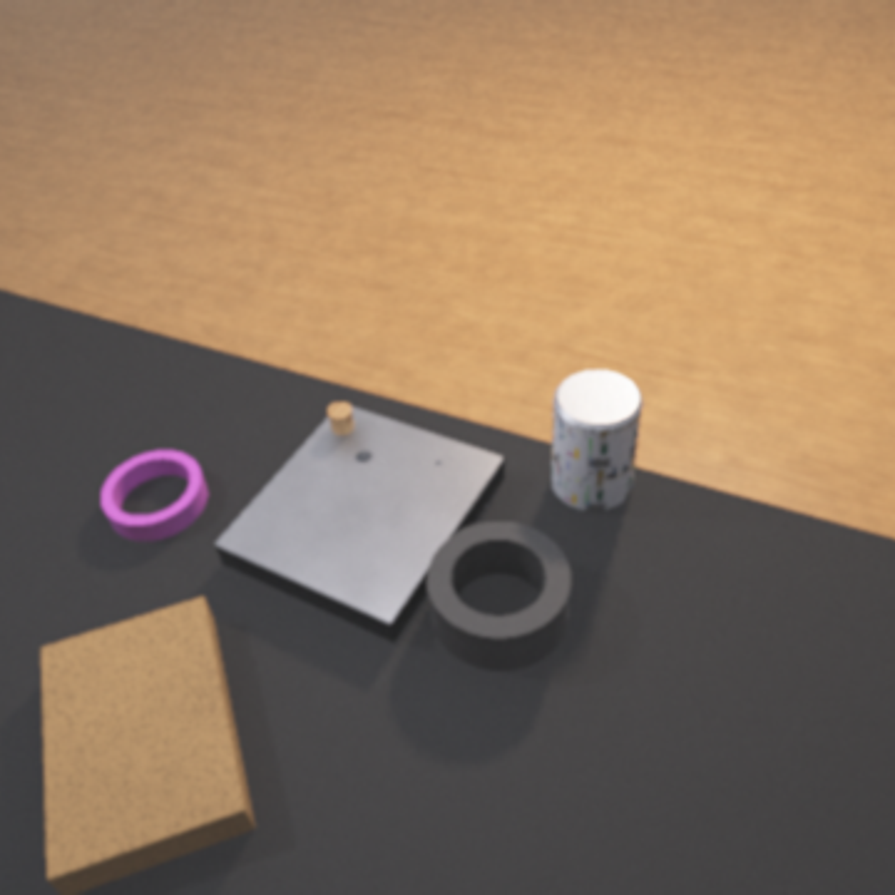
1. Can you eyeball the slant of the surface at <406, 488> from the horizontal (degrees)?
Around 0 degrees
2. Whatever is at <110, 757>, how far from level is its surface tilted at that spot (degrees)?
Around 0 degrees
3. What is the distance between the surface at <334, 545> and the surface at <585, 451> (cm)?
Around 23.0 cm
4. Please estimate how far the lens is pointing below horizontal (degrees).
Around 45 degrees
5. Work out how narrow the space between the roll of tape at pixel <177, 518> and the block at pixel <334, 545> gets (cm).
Around 5.8 cm
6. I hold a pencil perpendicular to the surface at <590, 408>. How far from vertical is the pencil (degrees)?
Around 1 degree
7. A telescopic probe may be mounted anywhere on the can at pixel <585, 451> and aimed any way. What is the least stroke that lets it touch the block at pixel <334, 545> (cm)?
Around 4.4 cm
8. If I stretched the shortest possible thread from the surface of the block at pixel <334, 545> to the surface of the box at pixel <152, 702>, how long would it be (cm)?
Around 5.0 cm
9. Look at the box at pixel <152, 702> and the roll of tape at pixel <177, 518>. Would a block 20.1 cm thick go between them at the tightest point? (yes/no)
No
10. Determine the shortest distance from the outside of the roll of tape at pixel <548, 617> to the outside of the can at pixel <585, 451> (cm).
Around 7.3 cm
